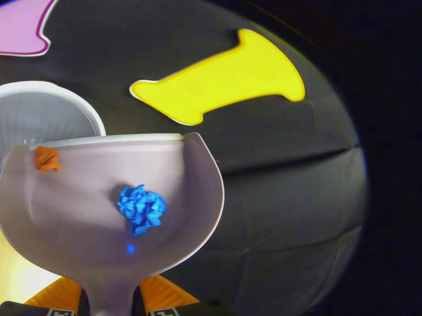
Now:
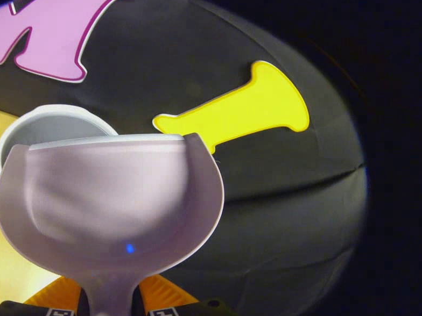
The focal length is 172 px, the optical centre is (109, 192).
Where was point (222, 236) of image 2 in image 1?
hidden
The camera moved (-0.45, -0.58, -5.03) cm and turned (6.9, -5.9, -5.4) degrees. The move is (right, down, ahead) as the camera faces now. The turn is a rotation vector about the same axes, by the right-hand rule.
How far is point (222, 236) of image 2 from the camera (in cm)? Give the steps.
Same point in image 1: hidden, so can't triangulate
Depth by eye ~ 47.3 cm
